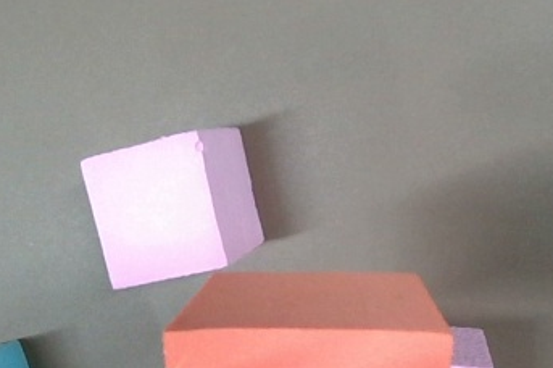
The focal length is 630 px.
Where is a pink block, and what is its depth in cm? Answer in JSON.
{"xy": [171, 199], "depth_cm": 28.5}
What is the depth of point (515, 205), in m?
0.324
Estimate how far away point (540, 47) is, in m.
0.310
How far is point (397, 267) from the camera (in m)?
0.337
